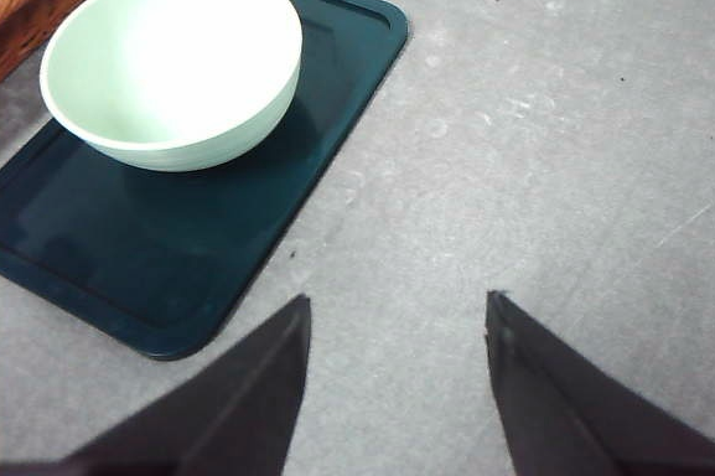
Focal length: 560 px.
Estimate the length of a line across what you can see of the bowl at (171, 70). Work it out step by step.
Physical size ≈ 13.0 cm
Edge pixels: (41, 67), (299, 67)
Apparent size = 299 - 41 = 258 px
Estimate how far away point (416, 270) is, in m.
0.296
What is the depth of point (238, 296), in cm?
28.5
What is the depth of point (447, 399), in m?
0.263
